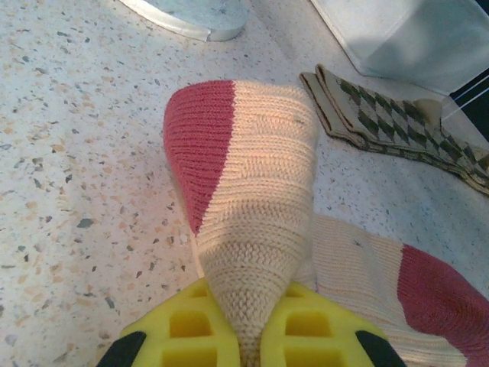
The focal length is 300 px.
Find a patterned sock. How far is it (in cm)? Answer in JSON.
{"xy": [240, 139], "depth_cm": 8.3}
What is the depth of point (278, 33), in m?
0.28
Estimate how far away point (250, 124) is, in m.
0.08
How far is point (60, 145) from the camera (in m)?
0.11
